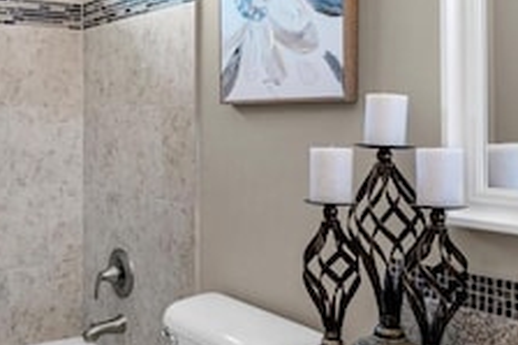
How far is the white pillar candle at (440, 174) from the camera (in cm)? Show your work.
Endpoints: (440, 147), (440, 209)
Actual size ≈ 11.3 cm
Size in pixels = 209 - 147 = 62 px
Focal length ≈ 670 px
Distance = focal length · actual size / size in pixels = 670 · 11.3 / 62 = 122.1 cm
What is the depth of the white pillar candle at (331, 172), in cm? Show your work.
Endpoints: (331, 146), (331, 205)
Actual size ≈ 11.4 cm
Size in pixels = 205 - 146 = 59 px
Distance = focal length · actual size / size in pixels = 670 · 11.4 / 59 = 129.5 cm
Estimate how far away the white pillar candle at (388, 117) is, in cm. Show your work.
Endpoints: (385, 92), (385, 147)
Actual size ≈ 10.5 cm
Size in pixels = 147 - 92 = 55 px
Distance = focal length · actual size / size in pixels = 670 · 10.5 / 55 = 127.9 cm
